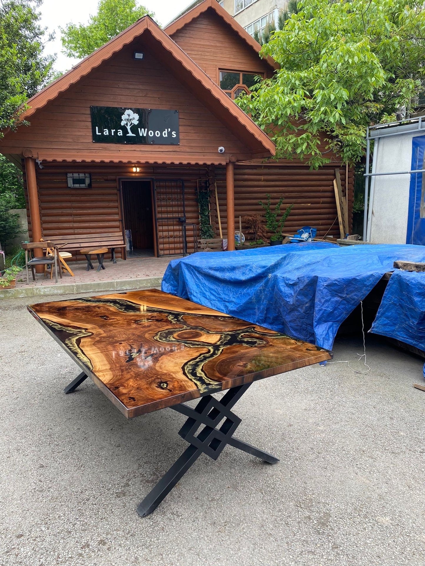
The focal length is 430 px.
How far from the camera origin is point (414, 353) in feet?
15.3

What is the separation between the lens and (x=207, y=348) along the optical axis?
8.51 ft

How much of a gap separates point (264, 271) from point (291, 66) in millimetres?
8287

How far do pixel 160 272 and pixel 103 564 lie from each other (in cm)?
793

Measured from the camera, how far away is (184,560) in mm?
2006

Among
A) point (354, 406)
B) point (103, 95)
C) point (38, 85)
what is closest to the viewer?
point (354, 406)

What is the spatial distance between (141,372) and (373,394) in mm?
2443

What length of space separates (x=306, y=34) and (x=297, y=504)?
35.9ft

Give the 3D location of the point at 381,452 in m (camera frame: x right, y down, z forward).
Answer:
(1.13, 1.13, 2.89)

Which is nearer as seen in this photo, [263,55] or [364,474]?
[364,474]

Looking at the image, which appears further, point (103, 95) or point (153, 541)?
point (103, 95)

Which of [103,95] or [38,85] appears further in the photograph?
[38,85]

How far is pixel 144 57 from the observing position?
962 cm

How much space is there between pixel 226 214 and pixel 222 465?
33.2 feet

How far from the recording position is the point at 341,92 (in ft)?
30.3

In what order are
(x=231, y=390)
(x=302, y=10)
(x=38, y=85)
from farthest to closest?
(x=38, y=85) > (x=302, y=10) > (x=231, y=390)

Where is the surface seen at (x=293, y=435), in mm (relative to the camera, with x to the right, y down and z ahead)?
(590, 1112, 3143)

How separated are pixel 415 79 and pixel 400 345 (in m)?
10.2

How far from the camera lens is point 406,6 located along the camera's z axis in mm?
11461

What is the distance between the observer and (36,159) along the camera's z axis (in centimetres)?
901

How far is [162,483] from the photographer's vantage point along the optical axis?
237 cm

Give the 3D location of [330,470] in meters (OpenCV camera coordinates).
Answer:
(0.74, 1.17, 2.69)

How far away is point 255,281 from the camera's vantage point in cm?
568
